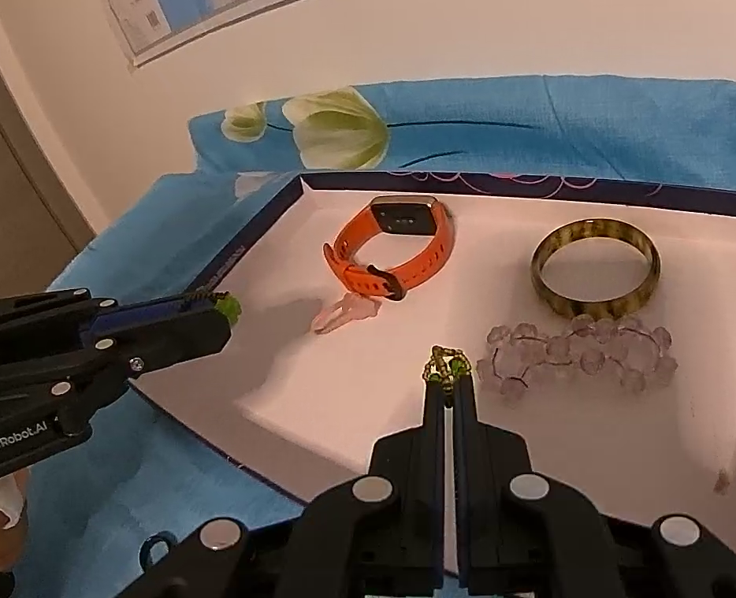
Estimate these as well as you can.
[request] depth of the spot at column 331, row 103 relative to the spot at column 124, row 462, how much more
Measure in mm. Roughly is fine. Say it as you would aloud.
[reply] One hundred sixty-two millimetres
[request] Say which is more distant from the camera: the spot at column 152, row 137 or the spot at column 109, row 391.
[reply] The spot at column 152, row 137
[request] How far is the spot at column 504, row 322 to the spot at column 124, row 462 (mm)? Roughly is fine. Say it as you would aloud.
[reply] Two hundred twenty-two millimetres
